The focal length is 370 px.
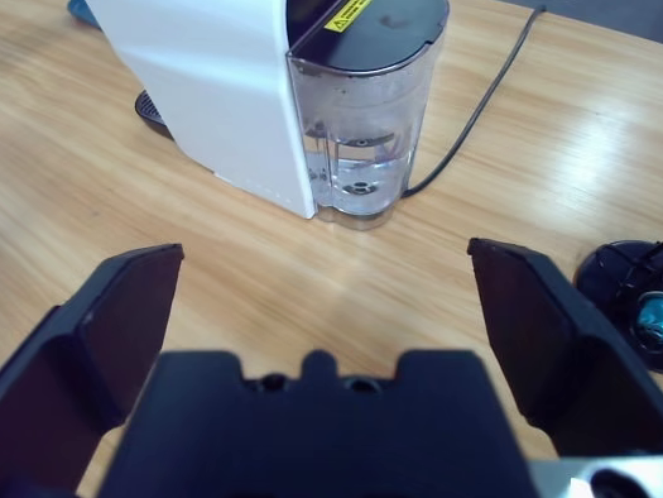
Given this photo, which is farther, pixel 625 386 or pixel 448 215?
pixel 448 215

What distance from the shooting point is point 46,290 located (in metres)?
0.35

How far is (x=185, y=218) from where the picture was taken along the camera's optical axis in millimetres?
378

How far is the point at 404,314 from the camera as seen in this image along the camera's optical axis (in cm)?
31.2

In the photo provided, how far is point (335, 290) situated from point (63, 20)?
635mm

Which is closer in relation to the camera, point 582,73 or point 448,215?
point 448,215

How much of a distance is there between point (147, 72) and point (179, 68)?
0.05 meters

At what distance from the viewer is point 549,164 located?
1.237ft

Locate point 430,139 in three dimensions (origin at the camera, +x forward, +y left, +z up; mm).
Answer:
(405, -104, 116)

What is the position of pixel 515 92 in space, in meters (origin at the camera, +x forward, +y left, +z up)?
(0.430, -0.205, 0.174)

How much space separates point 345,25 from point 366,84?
4.6 cm

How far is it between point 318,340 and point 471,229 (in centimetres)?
17.3

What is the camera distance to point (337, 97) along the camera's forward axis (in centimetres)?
22.6

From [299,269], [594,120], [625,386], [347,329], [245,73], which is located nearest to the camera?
[625,386]

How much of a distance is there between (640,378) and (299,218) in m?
0.32

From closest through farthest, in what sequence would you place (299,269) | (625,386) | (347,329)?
(625,386), (347,329), (299,269)

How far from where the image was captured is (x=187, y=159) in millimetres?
418

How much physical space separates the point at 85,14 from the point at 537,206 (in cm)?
69.9

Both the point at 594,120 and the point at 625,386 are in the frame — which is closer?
the point at 625,386

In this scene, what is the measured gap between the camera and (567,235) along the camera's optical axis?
0.34 metres

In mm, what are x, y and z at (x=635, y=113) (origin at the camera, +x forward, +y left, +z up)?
(402, -320, 143)

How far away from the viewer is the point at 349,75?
21.0 cm

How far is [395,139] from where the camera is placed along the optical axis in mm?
266
